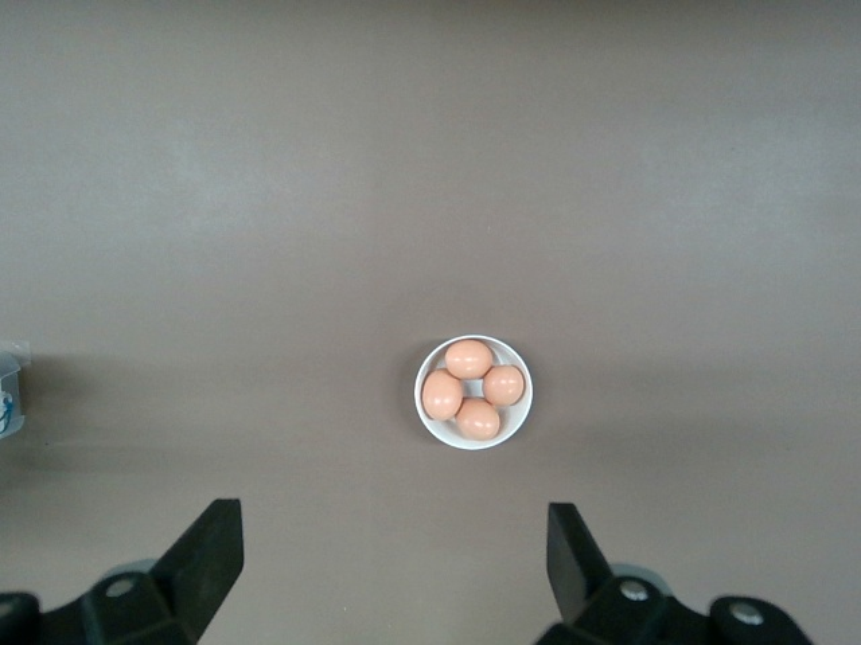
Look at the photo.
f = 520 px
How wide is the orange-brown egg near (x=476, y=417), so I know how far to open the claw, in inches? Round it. My estimate is 2 inches.
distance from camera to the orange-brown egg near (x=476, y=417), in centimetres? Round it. The camera is 54 centimetres from the orange-brown egg near (x=476, y=417).
